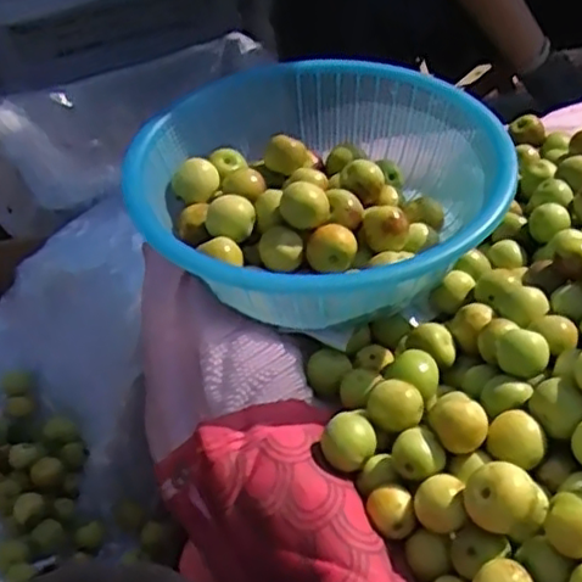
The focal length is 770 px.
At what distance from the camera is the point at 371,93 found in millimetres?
637

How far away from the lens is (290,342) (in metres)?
0.551

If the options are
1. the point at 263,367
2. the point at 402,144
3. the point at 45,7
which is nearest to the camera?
the point at 263,367

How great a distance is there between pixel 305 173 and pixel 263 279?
0.140m

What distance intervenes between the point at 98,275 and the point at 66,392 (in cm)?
15.0

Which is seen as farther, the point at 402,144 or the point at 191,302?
the point at 402,144

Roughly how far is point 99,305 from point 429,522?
554mm

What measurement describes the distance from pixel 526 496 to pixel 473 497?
2.8 centimetres

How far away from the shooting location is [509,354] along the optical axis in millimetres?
467

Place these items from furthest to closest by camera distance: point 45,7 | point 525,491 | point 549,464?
1. point 45,7
2. point 549,464
3. point 525,491

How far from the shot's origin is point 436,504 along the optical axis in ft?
1.381

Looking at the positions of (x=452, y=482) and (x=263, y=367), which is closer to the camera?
(x=452, y=482)

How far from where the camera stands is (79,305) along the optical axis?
2.940 ft

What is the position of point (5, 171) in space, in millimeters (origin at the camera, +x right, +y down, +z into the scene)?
(-393, -166, 1080)

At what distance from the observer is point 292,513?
42.9 centimetres

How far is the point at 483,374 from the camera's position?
0.489 meters

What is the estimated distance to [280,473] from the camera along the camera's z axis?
0.446 meters

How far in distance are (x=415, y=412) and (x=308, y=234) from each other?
0.148 metres

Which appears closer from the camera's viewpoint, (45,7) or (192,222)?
(192,222)

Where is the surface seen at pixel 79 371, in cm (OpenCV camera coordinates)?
(-24.4, 9.4, 90.3)

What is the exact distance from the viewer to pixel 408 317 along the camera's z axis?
0.554m

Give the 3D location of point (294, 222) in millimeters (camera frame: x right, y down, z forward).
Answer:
(2, -48, 535)

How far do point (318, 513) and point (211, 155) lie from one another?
12.36 inches
